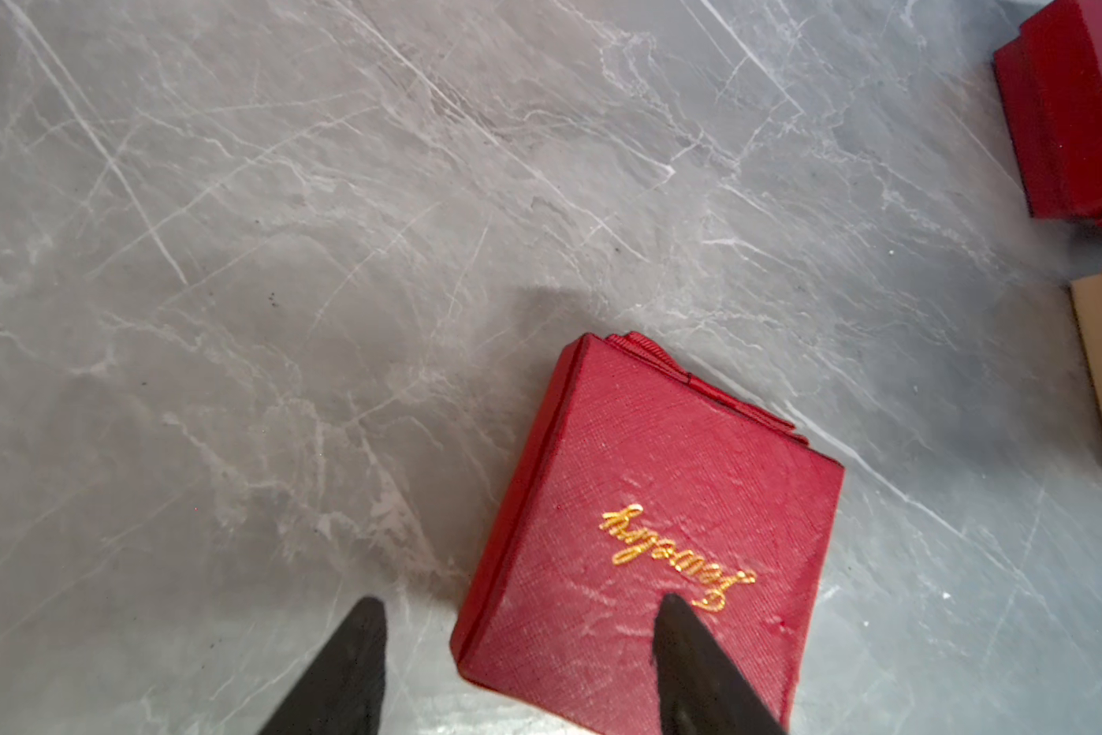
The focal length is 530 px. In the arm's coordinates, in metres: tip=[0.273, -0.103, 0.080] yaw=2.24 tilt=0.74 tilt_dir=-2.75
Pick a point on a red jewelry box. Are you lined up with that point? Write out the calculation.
Red jewelry box: pixel (652, 540)
Where the gripper would land if lowered vertically: (489, 580)
Gap right in the image ≈ 0.043 m
Gap up in the image ≈ 0.007 m
Image right, in the arm's axes = (cos(yaw), sin(yaw)) = (cos(2.24), sin(2.24)) = (-0.620, 0.784)
Image up, in the arm's axes = (-sin(yaw), cos(yaw)) = (-0.784, -0.620)
Move = gap right · image right + gap up · image up = 0.043 · (-0.620, 0.784) + 0.007 · (-0.784, -0.620) = (-0.032, 0.029) m
New position = tip + move = (0.273, -0.103) + (-0.032, 0.029) = (0.241, -0.074) m
Length of the move = √((-0.032)² + 0.029²) = 0.043 m
Lined up (within 0.02 m)? 0.043 ≥ 0.02, so no
